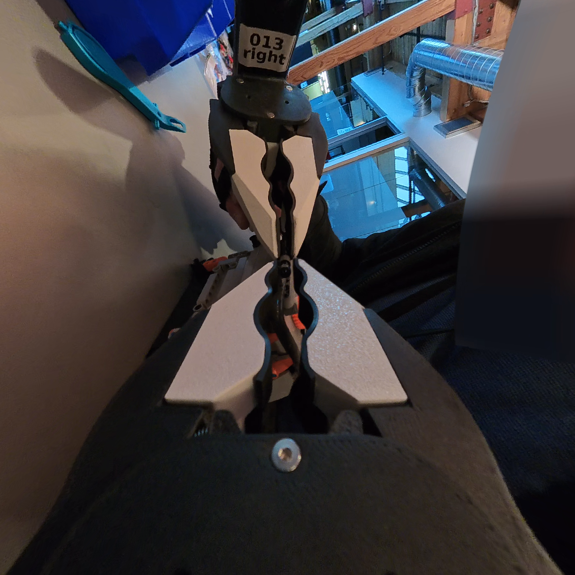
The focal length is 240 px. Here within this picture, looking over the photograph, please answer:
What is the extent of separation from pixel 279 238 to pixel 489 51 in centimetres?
331.9

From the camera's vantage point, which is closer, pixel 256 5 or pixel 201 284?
pixel 256 5

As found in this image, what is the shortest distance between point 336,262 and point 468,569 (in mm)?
384

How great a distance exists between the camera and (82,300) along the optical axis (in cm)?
13.7

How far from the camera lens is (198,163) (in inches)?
11.86

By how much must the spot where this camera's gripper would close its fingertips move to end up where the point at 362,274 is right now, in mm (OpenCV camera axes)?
(111, -3, 205)

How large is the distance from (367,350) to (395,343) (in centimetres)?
1.1

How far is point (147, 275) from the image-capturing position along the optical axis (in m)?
0.184

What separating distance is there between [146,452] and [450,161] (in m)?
3.846

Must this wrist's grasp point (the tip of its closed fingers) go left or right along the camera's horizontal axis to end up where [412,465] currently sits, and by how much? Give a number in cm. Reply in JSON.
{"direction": "right", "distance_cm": 2.4}

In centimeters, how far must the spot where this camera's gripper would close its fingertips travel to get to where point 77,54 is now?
20.9

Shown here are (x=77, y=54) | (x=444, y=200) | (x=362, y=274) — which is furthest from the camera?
(x=444, y=200)

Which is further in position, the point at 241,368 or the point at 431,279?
the point at 431,279

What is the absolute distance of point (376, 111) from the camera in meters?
4.602

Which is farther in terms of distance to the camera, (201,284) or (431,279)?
(431,279)

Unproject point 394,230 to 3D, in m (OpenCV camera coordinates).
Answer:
(0.179, -0.095, 0.405)

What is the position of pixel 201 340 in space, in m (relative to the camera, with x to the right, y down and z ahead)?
(-0.029, 0.018, 0.081)

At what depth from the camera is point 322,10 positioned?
499.7cm

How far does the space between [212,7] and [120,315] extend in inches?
15.35

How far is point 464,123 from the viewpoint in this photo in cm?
318.7

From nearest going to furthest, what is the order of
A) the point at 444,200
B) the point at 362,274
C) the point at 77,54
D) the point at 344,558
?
the point at 344,558, the point at 77,54, the point at 362,274, the point at 444,200

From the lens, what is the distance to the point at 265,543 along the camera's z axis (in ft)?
0.127

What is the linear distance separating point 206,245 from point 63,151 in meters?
0.137

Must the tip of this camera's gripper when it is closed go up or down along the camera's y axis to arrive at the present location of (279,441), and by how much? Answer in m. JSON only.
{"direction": "down", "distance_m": 0.048}

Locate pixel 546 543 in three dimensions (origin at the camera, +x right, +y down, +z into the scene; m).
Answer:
(0.172, 0.170, 0.160)

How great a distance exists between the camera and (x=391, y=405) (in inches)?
2.46

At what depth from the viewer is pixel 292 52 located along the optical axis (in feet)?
0.597
